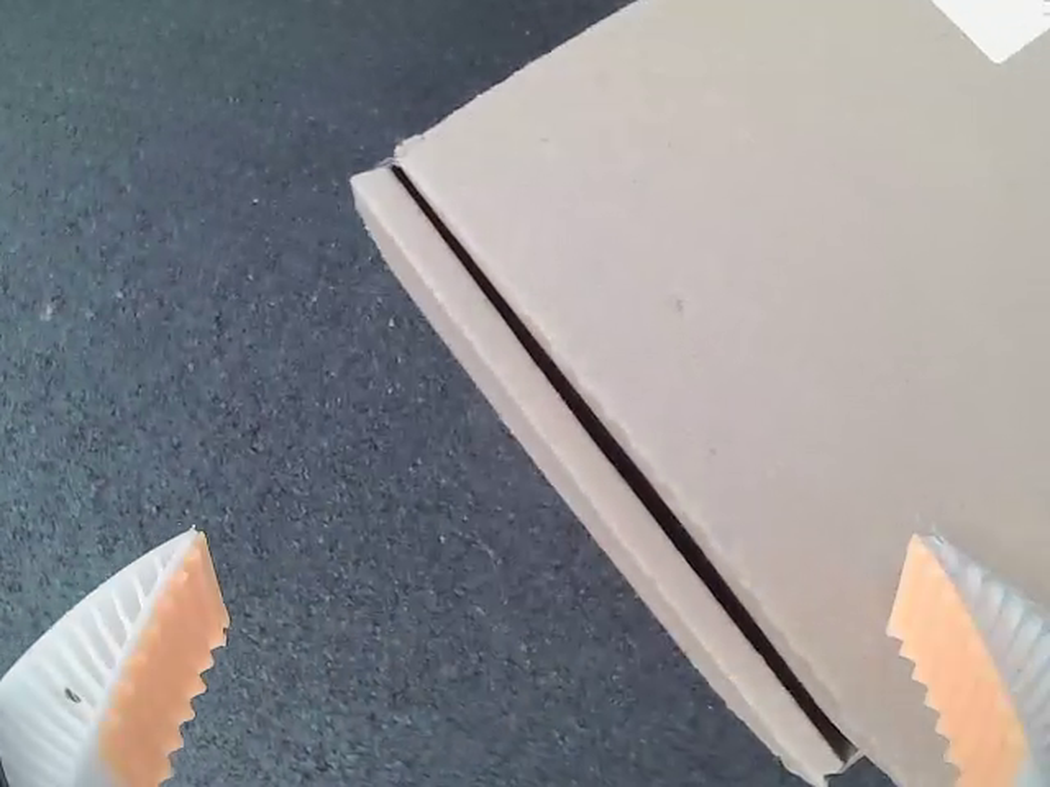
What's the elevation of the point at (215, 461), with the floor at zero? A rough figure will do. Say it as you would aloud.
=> zero centimetres
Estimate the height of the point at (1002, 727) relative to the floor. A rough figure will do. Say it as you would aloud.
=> fourteen centimetres
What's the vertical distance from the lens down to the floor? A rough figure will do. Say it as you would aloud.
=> twenty-two centimetres
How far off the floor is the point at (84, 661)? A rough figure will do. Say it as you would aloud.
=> twelve centimetres
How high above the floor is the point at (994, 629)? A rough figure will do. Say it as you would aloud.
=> thirteen centimetres
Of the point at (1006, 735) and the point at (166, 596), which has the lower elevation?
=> the point at (166, 596)
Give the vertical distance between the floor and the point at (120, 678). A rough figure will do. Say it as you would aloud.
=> twelve centimetres
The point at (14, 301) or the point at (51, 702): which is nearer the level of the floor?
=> the point at (14, 301)
